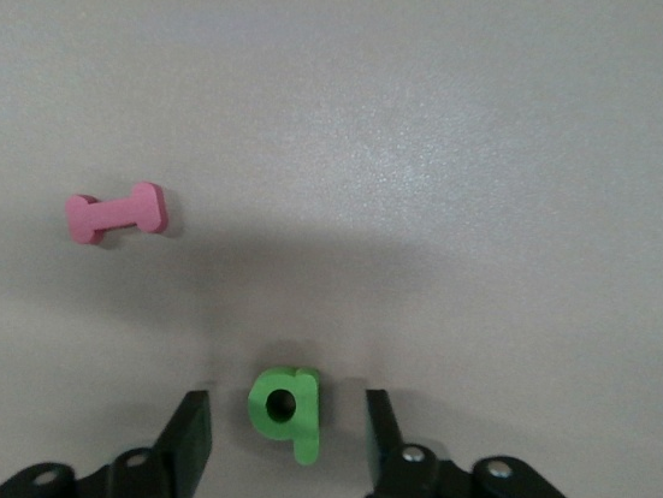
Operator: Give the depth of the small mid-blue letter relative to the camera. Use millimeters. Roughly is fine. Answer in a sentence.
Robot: This photo doesn't show any small mid-blue letter.
Operator: Where in the image can you see the green letter?
Robot: 285,409
